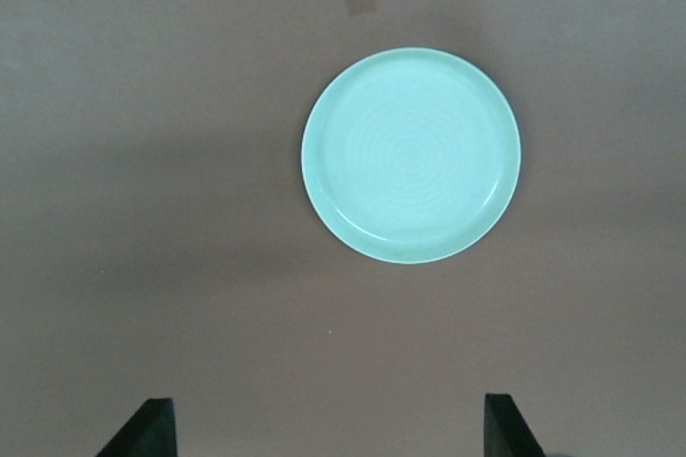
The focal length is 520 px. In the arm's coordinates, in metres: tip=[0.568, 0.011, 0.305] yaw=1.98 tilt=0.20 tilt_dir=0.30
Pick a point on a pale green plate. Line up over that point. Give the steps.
Pale green plate: pixel (411, 155)
Spot straight below the gripper: (360, 178)
Error right in the image ≈ 0.045 m
Error up in the image ≈ 0.019 m
Image right, in the arm's axes = (cos(yaw), sin(yaw)) = (cos(1.98), sin(1.98)) = (-0.398, 0.917)
Image up, in the arm's axes = (-sin(yaw), cos(yaw)) = (-0.917, -0.398)
Move = error right · image right + error up · image up = 0.045 · (-0.398, 0.917) + 0.019 · (-0.917, -0.398) = (-0.035, 0.034) m
Target = tip + move = (0.568, 0.011) + (-0.035, 0.034) = (0.533, 0.045) m
Length of the move = √((-0.035)² + 0.034²) = 0.049 m
Already lined up (within 0.02 m)? 0.049 ≥ 0.02, so no
